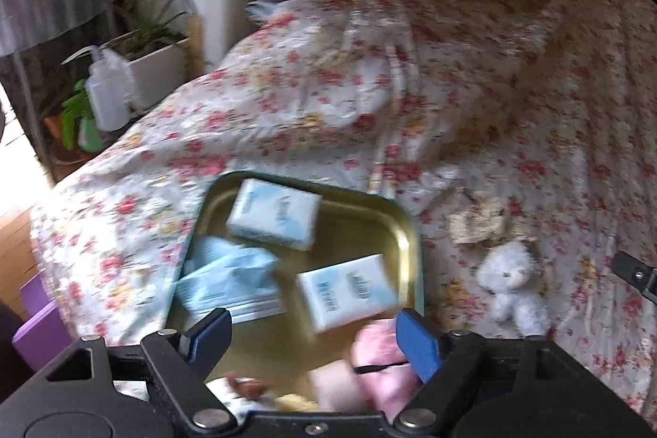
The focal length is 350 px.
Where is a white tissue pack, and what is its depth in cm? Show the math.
Position in the image: (275, 213)
Opposite edges: (234, 204), (314, 222)
Size in pixels = sqrt((314 - 234)^2 + (222 - 204)^2) = 82 px
Physical size ≈ 7.1 cm
Depth = focal length * physical size / size in pixels = 350 * 7.1 / 82 = 30.3 cm
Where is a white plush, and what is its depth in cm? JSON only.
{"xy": [505, 273], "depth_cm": 29.8}
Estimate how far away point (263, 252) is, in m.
0.27
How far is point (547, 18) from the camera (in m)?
0.48
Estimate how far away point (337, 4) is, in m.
0.37
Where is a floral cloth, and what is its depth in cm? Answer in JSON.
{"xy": [547, 94], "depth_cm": 47.9}
